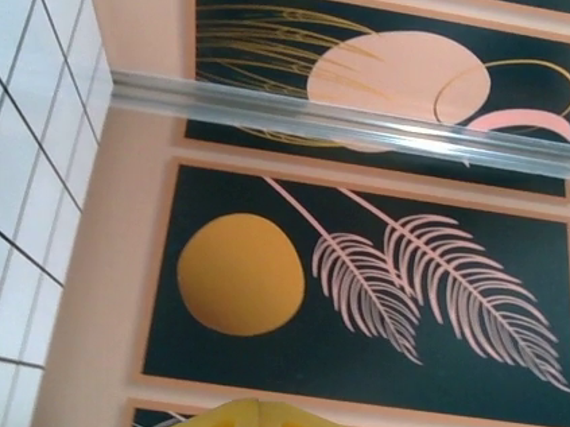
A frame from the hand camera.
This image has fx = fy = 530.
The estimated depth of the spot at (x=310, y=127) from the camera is 83.3 cm.
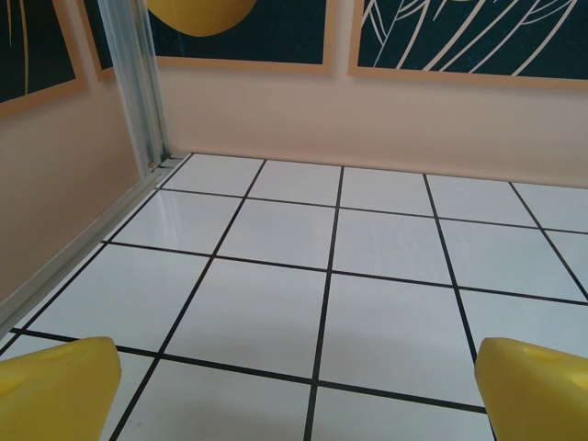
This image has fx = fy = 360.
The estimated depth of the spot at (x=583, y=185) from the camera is 45.6 cm.
